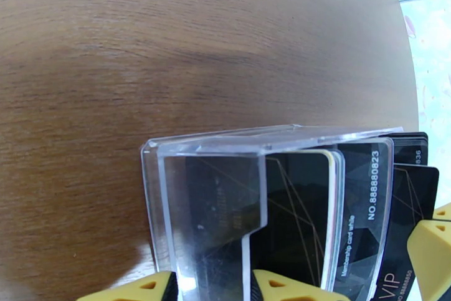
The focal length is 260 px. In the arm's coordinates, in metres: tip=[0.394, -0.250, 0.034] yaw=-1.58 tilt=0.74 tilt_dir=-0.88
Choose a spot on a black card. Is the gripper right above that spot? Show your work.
Black card: at (415, 182)
Going straight down, the gripper lands at: (221, 276)
Gap right in the picture ≈ 0.067 m
Gap up in the picture ≈ 0.035 m
Picture right, in the arm's axes = (cos(yaw), sin(yaw)) = (cos(-1.58), sin(-1.58)) = (-0.009, -1.000)
Picture up, in the arm's axes = (-sin(yaw), cos(yaw)) = (1.000, -0.009)
Move = gap right × picture right + gap up × picture up = 0.067 × (-0.009, -1.000) + 0.035 × (1.000, -0.009) = (0.034, -0.067) m
Goal = tip + move = (0.394, -0.250) + (0.034, -0.067) = (0.428, -0.317) m
Distance to move = √(0.034² + (-0.067)²) = 0.075 m
Lined up (within 0.02 m)? 0.075 ≥ 0.02, so no
